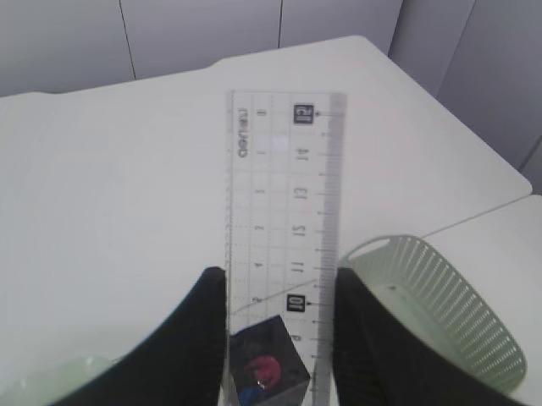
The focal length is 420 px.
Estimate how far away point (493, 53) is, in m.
1.07
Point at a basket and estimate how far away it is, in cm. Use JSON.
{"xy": [405, 272], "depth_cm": 59.3}
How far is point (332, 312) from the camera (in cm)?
9.9
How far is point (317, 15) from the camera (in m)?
1.16
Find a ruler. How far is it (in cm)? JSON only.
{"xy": [284, 134], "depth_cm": 10.6}
